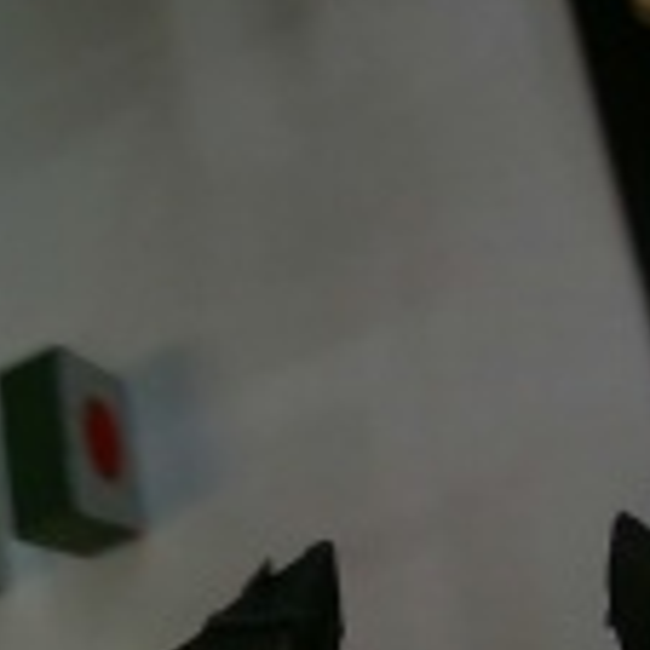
Checking: how far is the surface at <215, 595> from my camera right now, in cm? -> 25.4
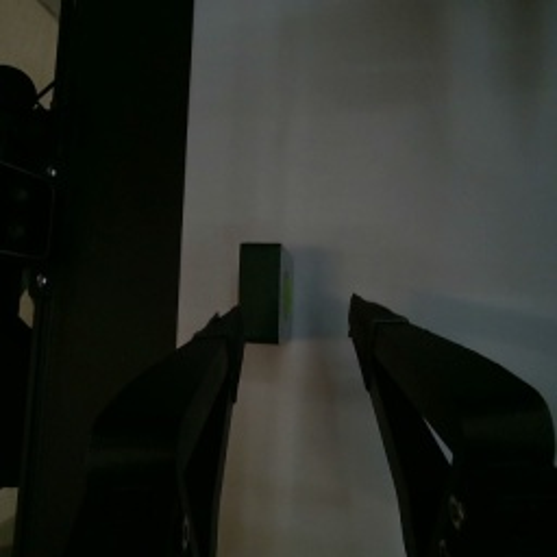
Checking: how far is the surface at <453, 40> from my camera right now, in cm? -> 18.0
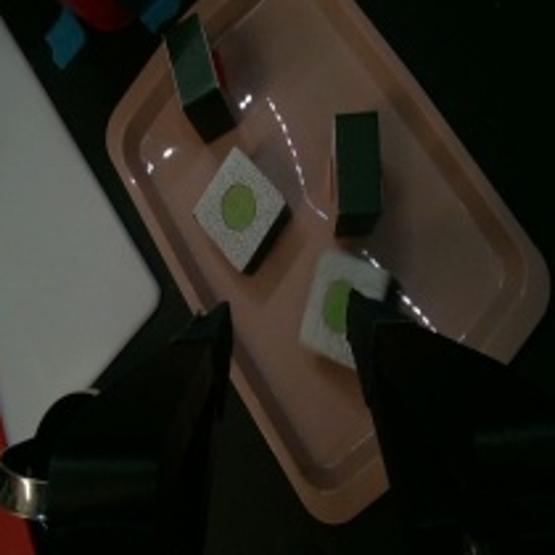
Checking: how far is the surface at <14, 484> from my camera right now, in cm? -> 16.2
